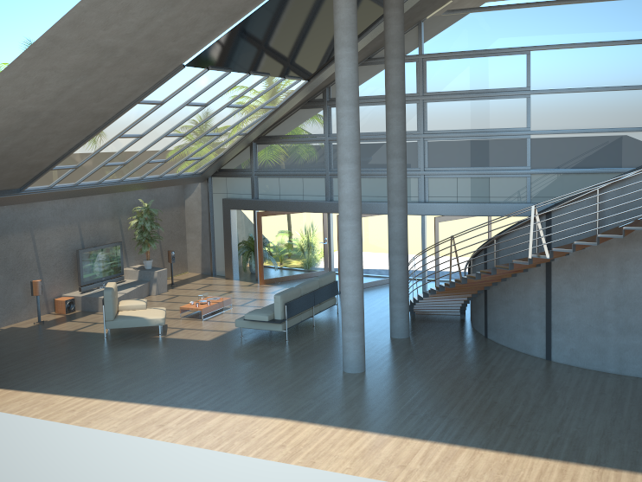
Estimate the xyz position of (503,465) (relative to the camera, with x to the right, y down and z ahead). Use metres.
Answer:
(2.14, 2.63, 9.17)

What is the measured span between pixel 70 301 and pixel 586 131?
40.3 ft

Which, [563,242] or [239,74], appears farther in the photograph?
[239,74]

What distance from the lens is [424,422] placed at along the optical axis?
10.6 metres

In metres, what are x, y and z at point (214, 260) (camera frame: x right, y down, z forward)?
(-3.10, 0.55, 22.25)

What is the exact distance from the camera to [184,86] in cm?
1427

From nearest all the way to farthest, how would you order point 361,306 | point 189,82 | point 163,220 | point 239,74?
point 361,306, point 189,82, point 239,74, point 163,220

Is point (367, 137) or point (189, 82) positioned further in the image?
point (367, 137)

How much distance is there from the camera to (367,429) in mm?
10353

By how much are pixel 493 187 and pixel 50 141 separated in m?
9.76

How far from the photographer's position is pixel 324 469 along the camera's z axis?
916 centimetres

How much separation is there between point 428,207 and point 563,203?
5.79 meters

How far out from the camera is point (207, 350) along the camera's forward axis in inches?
568

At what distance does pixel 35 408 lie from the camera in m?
11.5

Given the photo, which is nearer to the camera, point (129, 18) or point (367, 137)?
point (129, 18)

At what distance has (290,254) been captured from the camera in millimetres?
21074

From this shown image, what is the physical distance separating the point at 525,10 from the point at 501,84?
5.50ft

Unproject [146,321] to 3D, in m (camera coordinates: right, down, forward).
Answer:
(-3.50, 1.61, 15.40)

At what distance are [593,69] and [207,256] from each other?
11.6m

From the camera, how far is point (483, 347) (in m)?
14.1

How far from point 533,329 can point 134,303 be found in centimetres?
801

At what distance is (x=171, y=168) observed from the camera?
63.2 feet

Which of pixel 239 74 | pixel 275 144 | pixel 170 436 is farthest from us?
pixel 275 144
